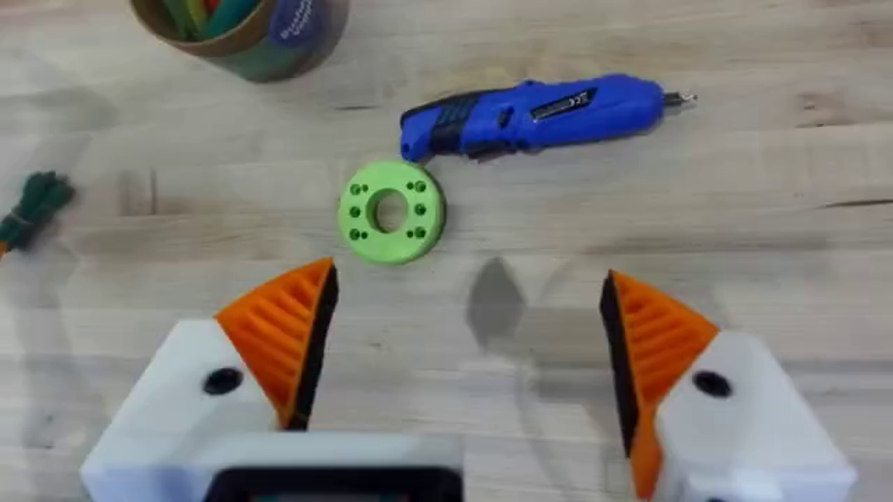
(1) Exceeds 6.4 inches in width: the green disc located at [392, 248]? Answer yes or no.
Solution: No
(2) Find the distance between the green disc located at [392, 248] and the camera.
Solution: 16.6 inches
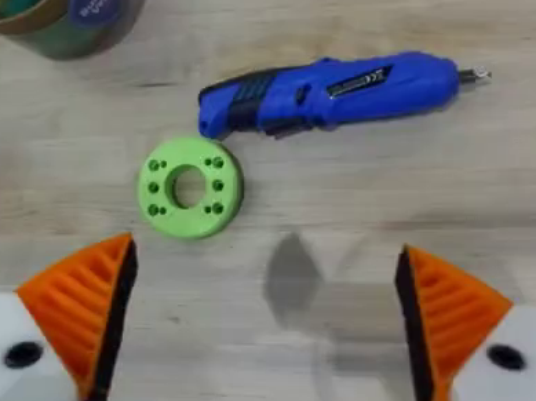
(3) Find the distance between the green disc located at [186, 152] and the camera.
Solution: 16.8 inches
